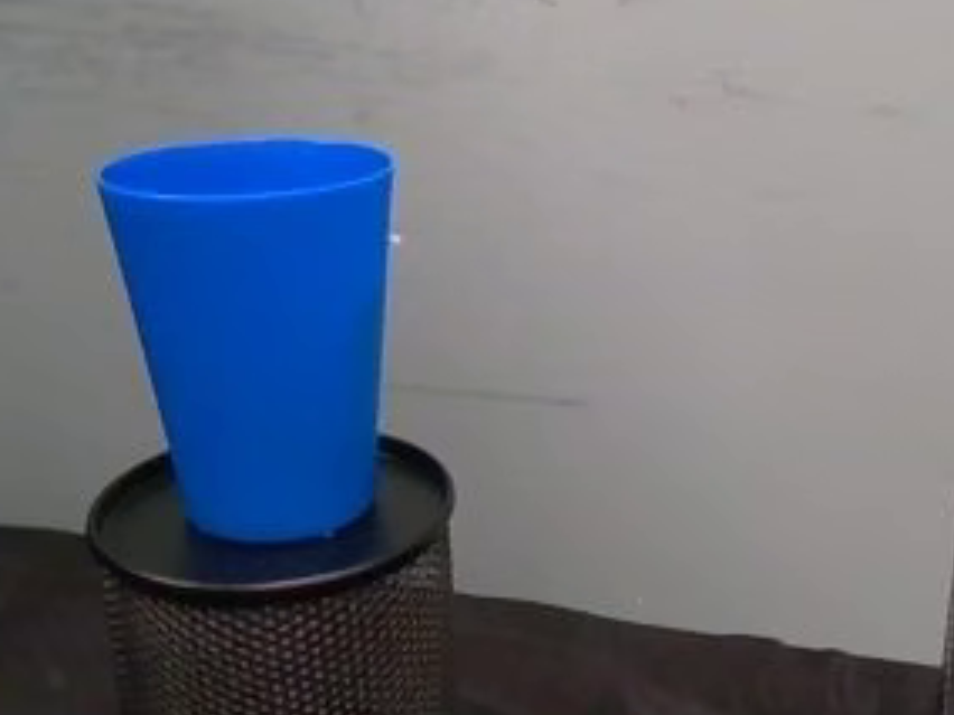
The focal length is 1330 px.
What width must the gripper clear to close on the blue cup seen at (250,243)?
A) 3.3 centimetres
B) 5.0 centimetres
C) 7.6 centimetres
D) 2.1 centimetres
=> B
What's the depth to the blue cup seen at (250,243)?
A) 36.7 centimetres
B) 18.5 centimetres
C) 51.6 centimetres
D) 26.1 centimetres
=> D
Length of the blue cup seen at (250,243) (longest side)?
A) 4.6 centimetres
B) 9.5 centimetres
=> B
